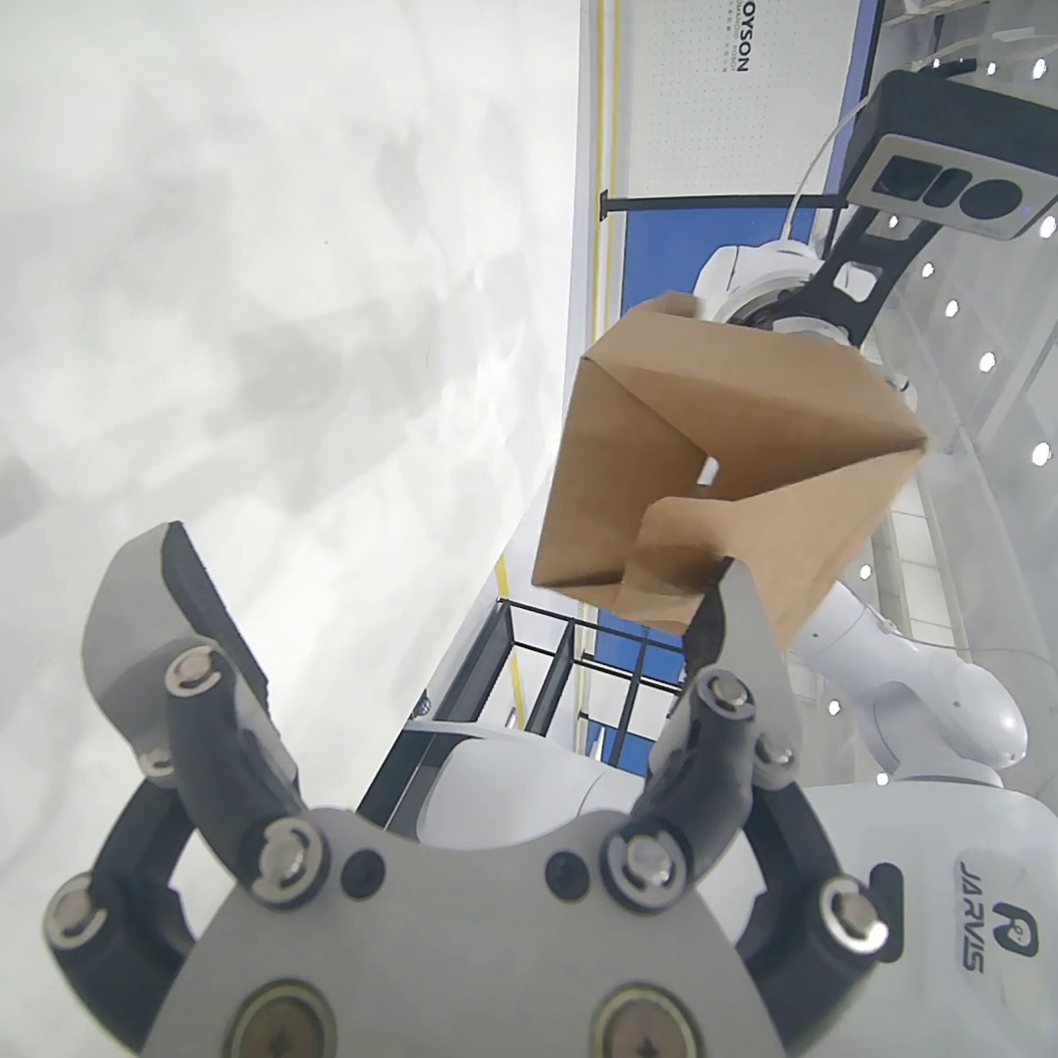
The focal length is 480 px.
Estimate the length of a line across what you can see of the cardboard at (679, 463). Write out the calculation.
Real size ≈ 8.2 cm
Edge pixels: (565, 426), (874, 527)
Apparent size = √((874 − 565)² + (527 − 426)²) = 325 px
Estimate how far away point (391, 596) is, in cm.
36.8
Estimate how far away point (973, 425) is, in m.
4.241
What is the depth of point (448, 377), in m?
0.367
